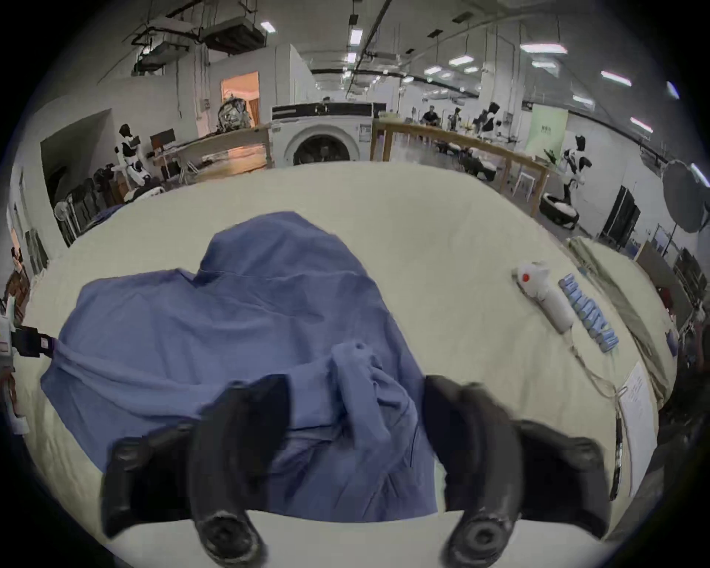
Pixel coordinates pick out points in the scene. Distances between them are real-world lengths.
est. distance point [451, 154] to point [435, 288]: 6641 mm
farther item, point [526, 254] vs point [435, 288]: point [526, 254]
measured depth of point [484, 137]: 2723 mm
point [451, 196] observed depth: 500 mm
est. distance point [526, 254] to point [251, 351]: 477 mm
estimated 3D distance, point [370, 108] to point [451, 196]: 890 mm
